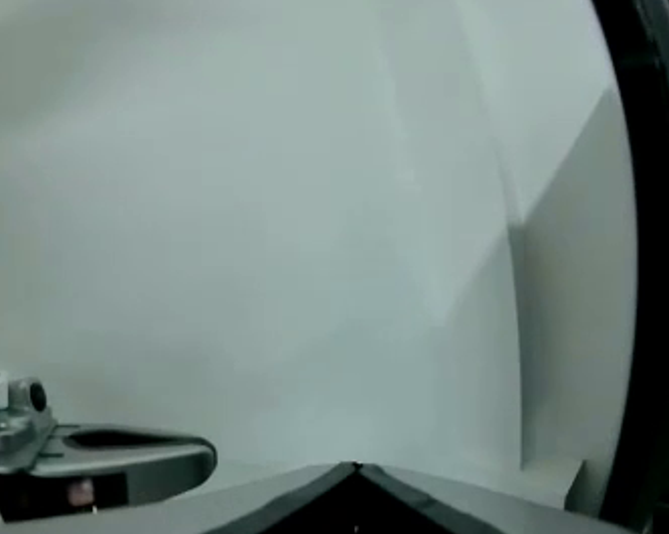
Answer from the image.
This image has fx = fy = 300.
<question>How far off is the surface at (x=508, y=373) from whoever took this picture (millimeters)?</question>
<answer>439 mm.</answer>
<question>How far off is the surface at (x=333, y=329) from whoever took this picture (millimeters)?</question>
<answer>411 mm.</answer>
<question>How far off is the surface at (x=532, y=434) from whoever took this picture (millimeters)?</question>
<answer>473 mm.</answer>
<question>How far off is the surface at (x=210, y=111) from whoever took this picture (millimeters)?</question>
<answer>340 mm.</answer>
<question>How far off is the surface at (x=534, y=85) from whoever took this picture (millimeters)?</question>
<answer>380 mm.</answer>
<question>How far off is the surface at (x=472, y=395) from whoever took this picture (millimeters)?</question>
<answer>499 mm.</answer>
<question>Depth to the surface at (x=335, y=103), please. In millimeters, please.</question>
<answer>442 mm.</answer>
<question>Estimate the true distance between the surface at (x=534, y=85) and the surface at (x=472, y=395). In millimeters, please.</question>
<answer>536 mm.</answer>
